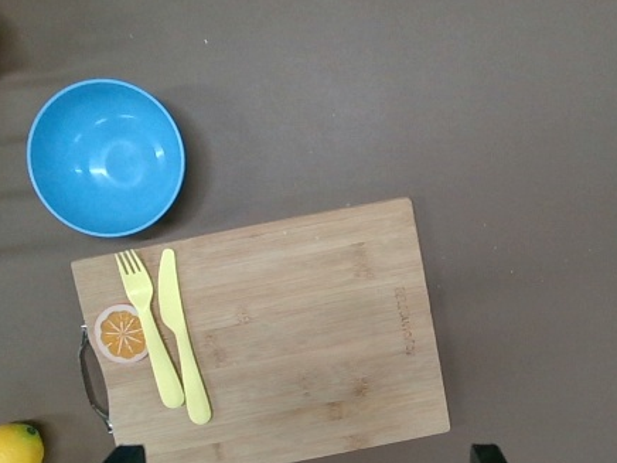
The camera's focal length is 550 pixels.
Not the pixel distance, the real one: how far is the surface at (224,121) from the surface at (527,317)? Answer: 355 mm
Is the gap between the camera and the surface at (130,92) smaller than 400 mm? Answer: nope
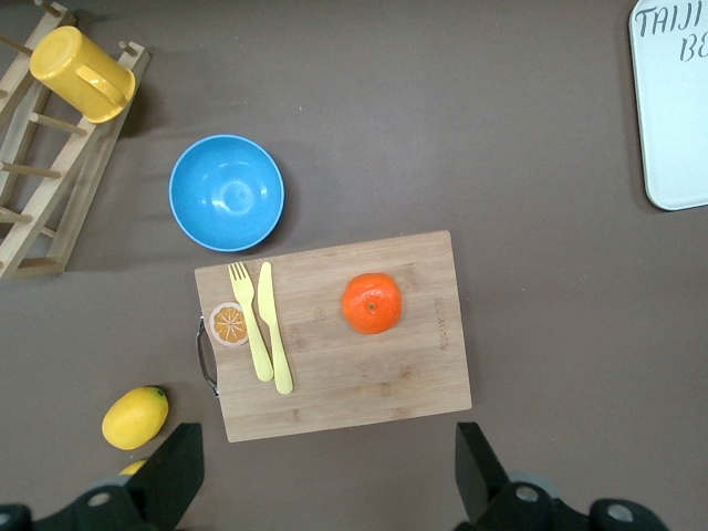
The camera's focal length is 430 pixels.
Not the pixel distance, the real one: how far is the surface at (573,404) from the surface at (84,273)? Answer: 673 mm
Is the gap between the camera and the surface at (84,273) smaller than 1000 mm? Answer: yep
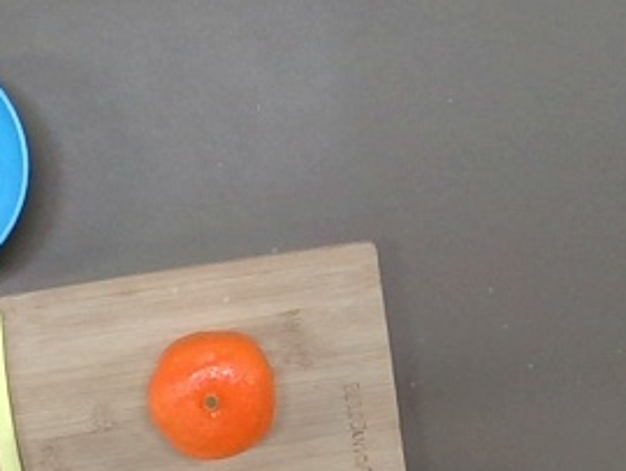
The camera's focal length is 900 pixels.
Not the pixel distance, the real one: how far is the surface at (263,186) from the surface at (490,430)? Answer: 209 mm
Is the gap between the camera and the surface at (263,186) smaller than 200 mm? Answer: nope
